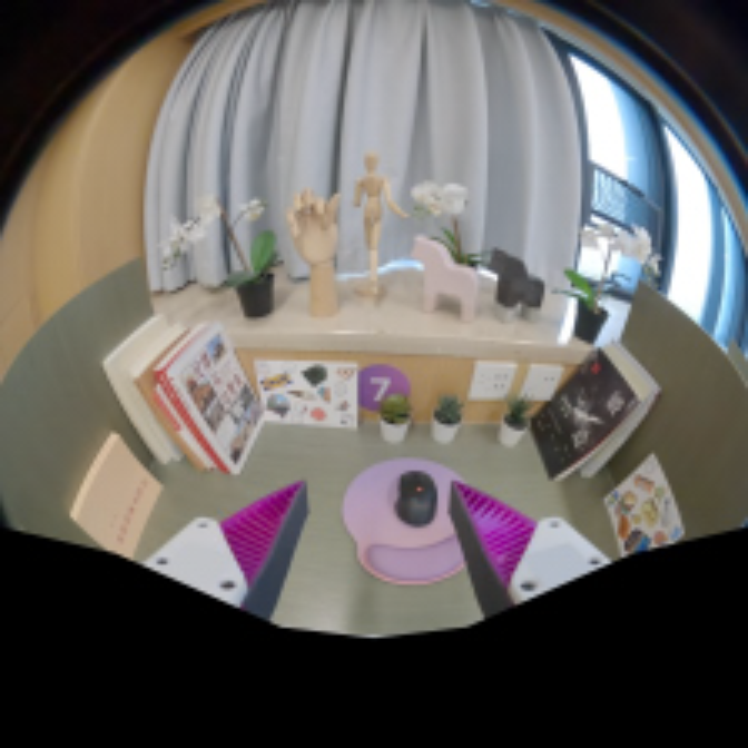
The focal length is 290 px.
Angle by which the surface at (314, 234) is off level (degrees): 79°
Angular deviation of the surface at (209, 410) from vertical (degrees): 12°
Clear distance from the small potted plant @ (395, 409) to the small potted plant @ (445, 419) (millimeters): 43 millimetres
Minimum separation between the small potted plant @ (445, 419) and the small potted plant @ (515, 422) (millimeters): 83 millimetres
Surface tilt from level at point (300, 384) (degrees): 82°
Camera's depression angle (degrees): 36°
